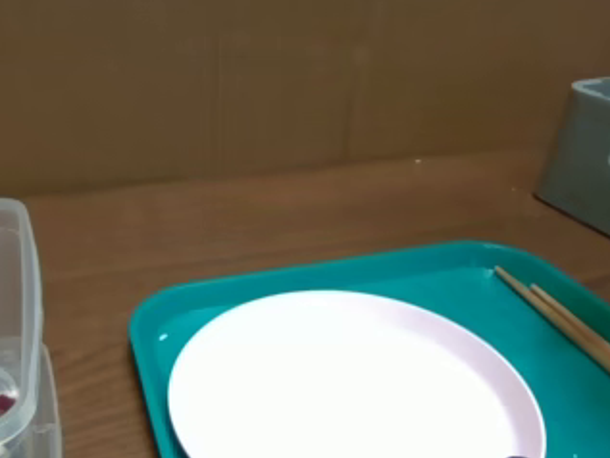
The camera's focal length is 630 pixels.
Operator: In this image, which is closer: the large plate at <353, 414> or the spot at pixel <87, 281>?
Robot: The large plate at <353, 414> is nearer.
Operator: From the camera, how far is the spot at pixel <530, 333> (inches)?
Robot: About 16.9 inches from the camera.
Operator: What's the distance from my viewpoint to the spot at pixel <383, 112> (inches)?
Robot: 26.6 inches, roughly.
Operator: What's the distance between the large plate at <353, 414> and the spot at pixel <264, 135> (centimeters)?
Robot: Roughly 35.8 centimeters.
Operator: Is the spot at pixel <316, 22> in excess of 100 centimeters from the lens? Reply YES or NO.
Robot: NO
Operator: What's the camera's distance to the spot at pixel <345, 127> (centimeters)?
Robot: Maybe 66.6 centimeters.
